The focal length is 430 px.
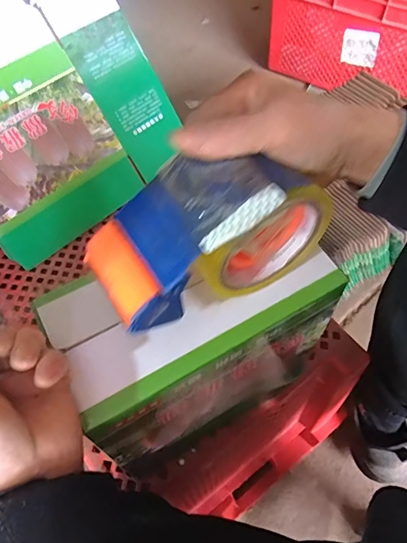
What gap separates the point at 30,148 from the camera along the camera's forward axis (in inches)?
24.73

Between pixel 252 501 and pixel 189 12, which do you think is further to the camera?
pixel 189 12

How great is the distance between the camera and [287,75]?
54.39 inches

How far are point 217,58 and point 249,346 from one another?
1.356 metres

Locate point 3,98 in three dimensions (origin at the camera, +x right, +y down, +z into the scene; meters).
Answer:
(-0.282, -0.243, 0.601)

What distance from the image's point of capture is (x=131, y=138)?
0.700 metres

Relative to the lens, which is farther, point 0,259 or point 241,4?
point 241,4

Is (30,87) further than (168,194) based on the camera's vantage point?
Yes

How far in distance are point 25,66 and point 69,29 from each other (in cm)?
8.9

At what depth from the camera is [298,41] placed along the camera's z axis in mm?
1272

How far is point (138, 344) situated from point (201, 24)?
1608mm

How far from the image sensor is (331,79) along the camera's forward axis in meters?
1.305

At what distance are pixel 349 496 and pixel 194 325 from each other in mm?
626

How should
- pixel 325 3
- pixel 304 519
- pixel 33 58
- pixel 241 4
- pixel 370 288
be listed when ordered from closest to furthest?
pixel 33 58
pixel 304 519
pixel 370 288
pixel 325 3
pixel 241 4

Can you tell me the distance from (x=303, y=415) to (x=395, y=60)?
0.987m

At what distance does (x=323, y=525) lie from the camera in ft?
2.409

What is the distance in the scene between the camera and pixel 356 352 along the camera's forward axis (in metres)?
0.584

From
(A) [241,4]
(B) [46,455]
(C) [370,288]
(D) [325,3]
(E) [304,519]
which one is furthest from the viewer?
(A) [241,4]

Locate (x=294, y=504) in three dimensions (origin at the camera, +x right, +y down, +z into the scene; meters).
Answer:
(0.159, 0.405, 0.745)

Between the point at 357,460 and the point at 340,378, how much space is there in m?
0.293

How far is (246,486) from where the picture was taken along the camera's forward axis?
73.6cm

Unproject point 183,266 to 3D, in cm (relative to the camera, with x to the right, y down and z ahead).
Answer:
(-1.2, -0.3, 26.3)

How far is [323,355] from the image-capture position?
22.51 inches
